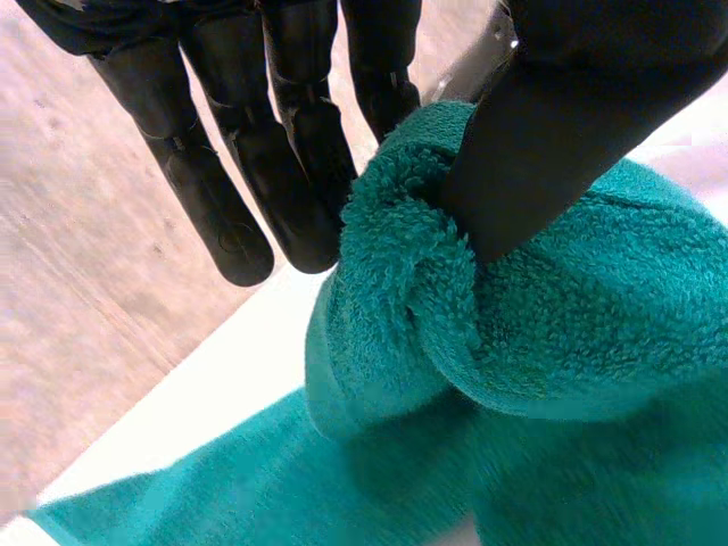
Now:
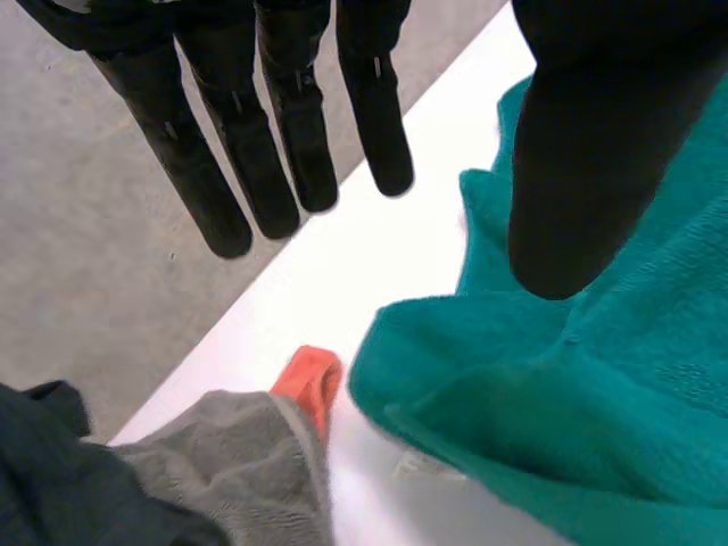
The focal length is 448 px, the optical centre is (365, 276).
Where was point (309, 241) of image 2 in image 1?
[148, 412]
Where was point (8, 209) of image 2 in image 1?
out of view
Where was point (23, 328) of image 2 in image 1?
out of view
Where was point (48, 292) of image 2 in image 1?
out of view
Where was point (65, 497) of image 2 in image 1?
out of view
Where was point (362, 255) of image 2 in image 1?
[172, 443]
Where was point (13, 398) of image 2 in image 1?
out of view
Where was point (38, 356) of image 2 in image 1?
out of view
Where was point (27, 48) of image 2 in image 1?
out of view
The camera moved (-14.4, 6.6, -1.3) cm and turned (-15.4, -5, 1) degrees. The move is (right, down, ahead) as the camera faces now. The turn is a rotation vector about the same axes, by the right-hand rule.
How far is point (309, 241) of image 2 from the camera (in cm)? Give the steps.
In image 1: (148, 412)
Lens distortion: small
Without the rotation = (148, 412) rotated by (15.4, 5, -1) degrees = (204, 288)
Shift in x = 204 - 309 = -105 px
Pixels from centre = 204 - 365 = -161 px
Depth = (focal length * move right - pixels from centre * move ahead) / shift = (448 * (-14.4) - (-161) * (-1.3)) / (-105) = (-6451.2 - 209.3) / (-105) = -6660.5 / (-105) = 63.4 cm
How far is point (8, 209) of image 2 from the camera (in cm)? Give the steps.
In image 1: out of view, so can't triangulate
Estimated depth ≈ 50.7 cm
